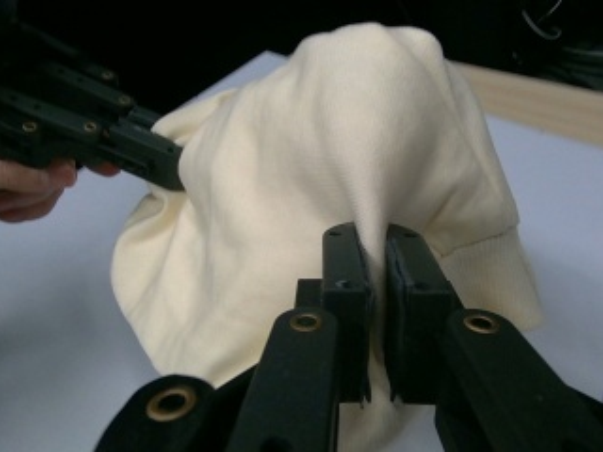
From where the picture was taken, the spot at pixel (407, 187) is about 11.6 cm away.
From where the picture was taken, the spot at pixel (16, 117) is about 17.6 cm away.
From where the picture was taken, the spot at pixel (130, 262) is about 21.8 cm away.
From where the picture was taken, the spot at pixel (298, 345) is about 6.4 cm away.
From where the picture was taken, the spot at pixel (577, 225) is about 25.3 cm away.
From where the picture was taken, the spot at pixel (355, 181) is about 10.4 cm away.
